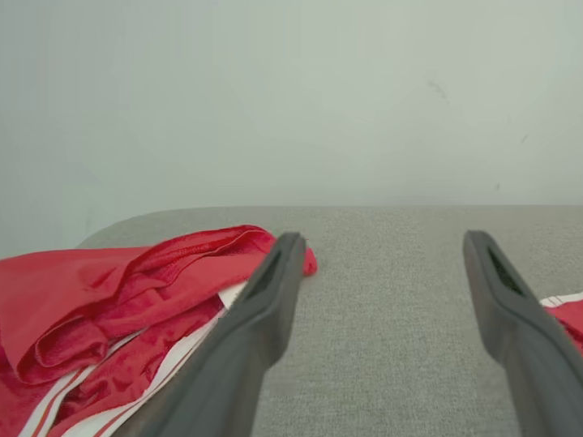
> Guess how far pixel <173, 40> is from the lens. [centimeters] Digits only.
62.9
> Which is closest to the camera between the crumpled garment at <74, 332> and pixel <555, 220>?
crumpled garment at <74, 332>
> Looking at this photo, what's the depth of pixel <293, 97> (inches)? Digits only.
25.3
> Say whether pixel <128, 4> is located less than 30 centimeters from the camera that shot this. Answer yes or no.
no
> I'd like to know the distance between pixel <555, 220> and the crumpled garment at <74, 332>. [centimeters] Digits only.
43.1
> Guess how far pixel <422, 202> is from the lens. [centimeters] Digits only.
69.3
